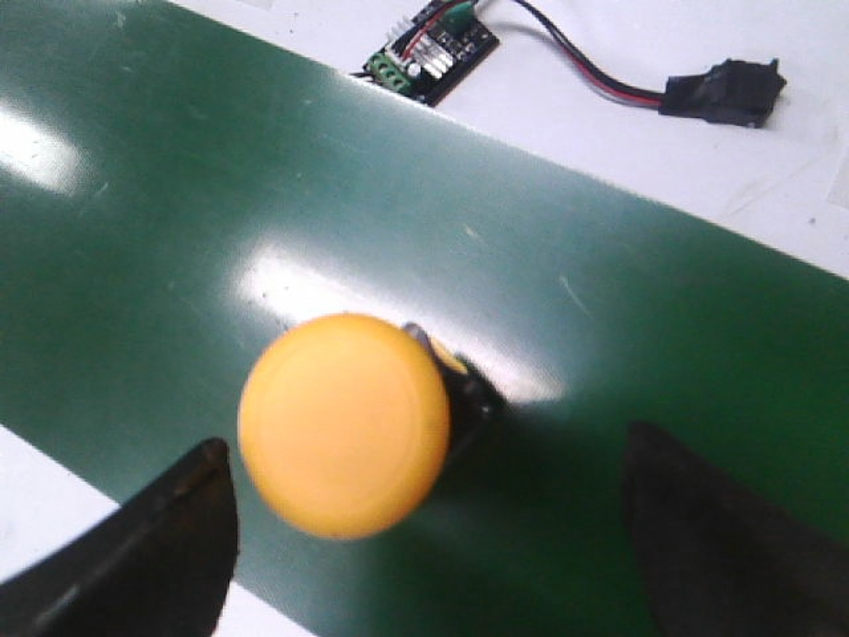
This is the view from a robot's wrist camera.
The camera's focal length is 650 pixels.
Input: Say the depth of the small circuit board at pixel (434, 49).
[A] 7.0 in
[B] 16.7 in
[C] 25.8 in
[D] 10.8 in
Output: D
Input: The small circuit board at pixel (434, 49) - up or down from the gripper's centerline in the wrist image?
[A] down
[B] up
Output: B
